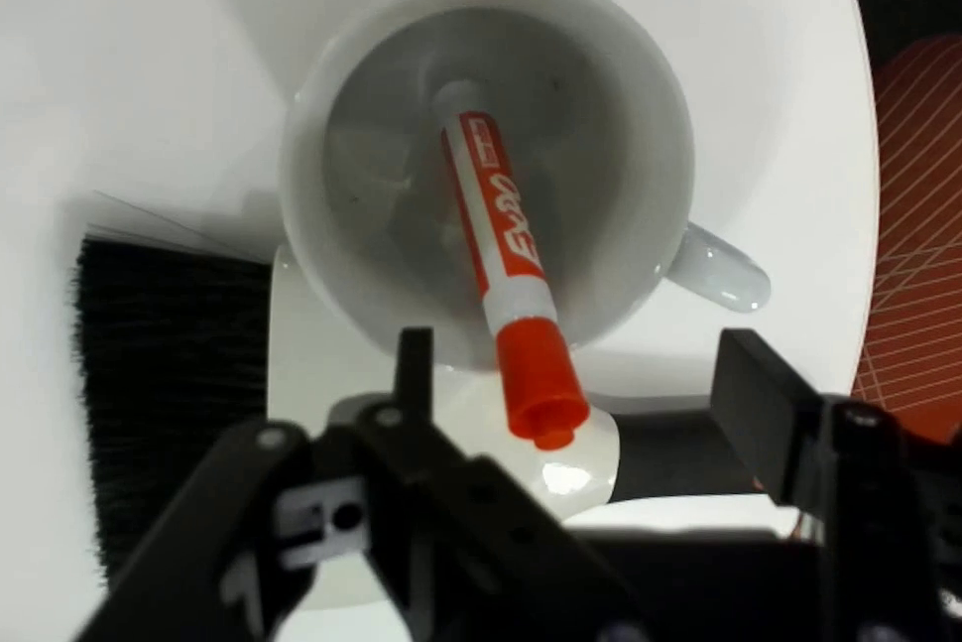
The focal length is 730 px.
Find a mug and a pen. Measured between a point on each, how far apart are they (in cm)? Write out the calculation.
Mug: pixel (662, 156), depth ~ 17.6 cm
Pen: pixel (497, 216), depth ~ 19.3 cm
Offset in the image plane ~ 4.1 cm
Depth offset = 19.3 - 17.6 = 1.7 cm
Distance = sqrt(offset in the image plane**2 + depth offset**2) = sqrt(4.1**2 + 1.7**2) = 4.4 cm
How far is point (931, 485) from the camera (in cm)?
11.3
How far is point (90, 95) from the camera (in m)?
0.227
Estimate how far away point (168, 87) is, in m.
0.229
